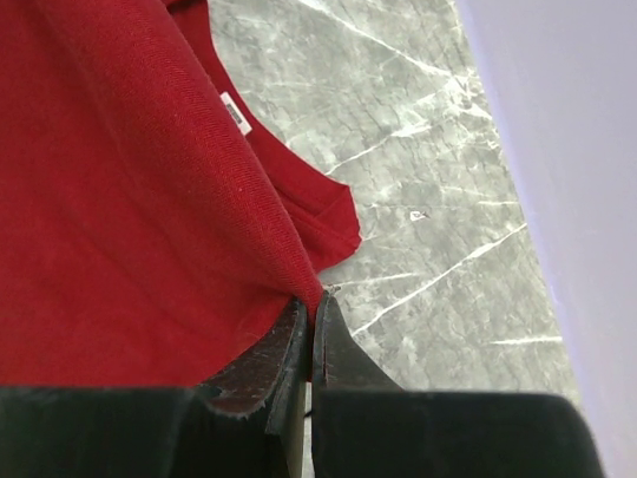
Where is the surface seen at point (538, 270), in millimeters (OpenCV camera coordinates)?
(168, 24, 348)

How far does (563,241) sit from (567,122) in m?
0.086

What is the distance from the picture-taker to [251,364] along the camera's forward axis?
3.54 inches

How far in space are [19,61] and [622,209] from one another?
338 mm

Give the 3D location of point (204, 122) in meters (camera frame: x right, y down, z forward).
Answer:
(-0.035, -0.036, 0.145)

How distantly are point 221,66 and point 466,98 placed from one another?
18.0cm

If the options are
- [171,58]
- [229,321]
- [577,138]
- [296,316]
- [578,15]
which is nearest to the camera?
[296,316]

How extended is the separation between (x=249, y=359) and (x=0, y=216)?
0.599 ft

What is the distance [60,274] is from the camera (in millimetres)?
218

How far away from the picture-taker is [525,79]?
32.0cm

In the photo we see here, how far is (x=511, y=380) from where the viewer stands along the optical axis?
32.9 cm

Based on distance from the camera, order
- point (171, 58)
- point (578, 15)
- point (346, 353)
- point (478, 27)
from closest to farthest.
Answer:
point (346, 353) → point (171, 58) → point (578, 15) → point (478, 27)

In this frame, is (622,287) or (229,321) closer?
(229,321)

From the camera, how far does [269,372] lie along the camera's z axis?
85 mm

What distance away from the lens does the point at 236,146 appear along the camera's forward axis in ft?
0.479

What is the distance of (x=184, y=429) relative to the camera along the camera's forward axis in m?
0.034

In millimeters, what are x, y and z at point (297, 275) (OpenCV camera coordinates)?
(-6, 11, 141)

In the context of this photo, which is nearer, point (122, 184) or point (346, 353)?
point (346, 353)

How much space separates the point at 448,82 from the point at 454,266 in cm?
13.5

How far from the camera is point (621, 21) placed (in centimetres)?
25.1

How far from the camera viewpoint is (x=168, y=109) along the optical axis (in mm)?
150

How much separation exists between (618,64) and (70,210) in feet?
0.992

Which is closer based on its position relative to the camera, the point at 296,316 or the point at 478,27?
the point at 296,316
